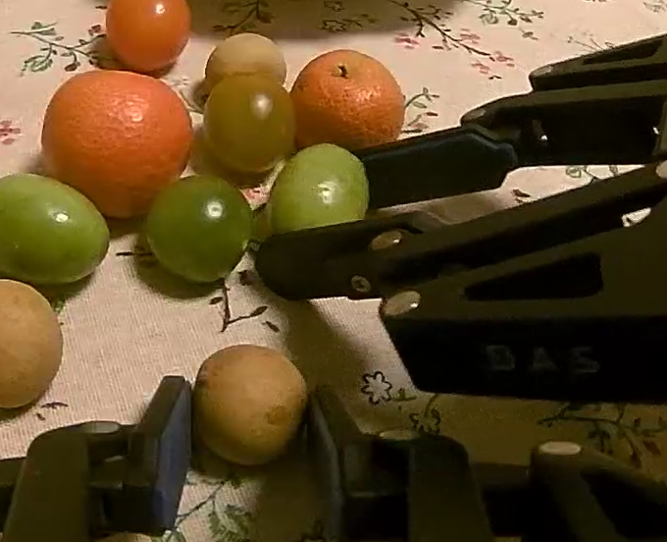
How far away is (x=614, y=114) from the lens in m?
0.17

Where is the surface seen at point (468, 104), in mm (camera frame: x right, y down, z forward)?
(50, -60, 259)

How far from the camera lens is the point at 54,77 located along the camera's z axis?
0.23 metres

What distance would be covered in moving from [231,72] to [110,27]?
0.154ft

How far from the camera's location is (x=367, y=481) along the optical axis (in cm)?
10.2

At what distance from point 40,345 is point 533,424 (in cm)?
12.1

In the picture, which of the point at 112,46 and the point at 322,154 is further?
the point at 112,46

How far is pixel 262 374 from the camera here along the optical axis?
14.8cm

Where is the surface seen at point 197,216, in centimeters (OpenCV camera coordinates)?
(-3.3, -1.3, 17.7)

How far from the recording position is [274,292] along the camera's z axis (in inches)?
7.31

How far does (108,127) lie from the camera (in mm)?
174

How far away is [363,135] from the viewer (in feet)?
0.70

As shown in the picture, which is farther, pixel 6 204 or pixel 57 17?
pixel 57 17

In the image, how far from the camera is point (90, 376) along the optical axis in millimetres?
165

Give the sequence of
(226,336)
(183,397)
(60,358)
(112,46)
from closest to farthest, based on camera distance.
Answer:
1. (183,397)
2. (60,358)
3. (226,336)
4. (112,46)

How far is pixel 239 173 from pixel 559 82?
0.10 meters

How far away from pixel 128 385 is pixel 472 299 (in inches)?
3.39
